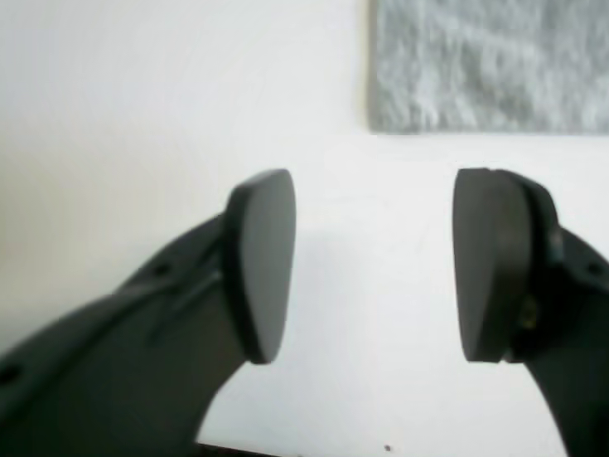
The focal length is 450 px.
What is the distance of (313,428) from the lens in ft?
0.581

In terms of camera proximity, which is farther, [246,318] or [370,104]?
[370,104]

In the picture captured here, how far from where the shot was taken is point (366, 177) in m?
0.178

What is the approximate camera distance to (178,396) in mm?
80

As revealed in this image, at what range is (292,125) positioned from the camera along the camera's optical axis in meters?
0.193

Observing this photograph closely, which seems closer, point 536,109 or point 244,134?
point 536,109

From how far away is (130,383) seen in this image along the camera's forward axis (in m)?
0.071

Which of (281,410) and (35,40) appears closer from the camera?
(281,410)

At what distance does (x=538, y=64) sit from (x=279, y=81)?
10.5 cm

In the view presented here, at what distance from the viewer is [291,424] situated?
18.1 centimetres

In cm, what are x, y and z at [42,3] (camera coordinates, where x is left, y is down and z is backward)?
(13.2, -11.5, -25.6)

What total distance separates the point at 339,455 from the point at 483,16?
178 millimetres

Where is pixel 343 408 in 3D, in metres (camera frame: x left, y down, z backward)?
(-0.016, 0.069, -0.173)

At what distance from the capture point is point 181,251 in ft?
0.290

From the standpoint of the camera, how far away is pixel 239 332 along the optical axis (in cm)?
9.4

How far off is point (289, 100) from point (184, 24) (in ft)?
0.220

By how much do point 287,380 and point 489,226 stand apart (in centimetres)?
12.6
